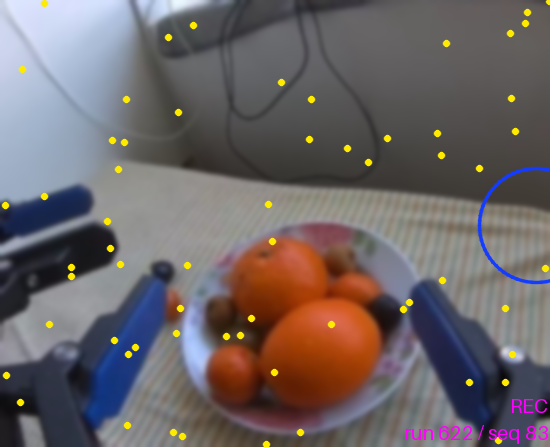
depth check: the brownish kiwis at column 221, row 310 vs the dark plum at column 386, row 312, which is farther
Probably the brownish kiwis.
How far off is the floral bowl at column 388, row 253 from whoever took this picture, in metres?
That's 0.260m.
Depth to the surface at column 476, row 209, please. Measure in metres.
Close to 0.289m.
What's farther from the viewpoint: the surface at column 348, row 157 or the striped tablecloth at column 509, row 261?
The surface at column 348, row 157 is farther.
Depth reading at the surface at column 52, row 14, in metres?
Roughly 0.419m from the viewpoint.
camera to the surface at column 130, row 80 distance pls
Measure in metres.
The surface at column 130, row 80 sits about 0.601m away.
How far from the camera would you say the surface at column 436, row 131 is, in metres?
It's 0.458m away.
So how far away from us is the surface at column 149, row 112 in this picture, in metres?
Around 0.661m.
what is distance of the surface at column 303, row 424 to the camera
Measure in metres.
Its depth is about 0.185m.
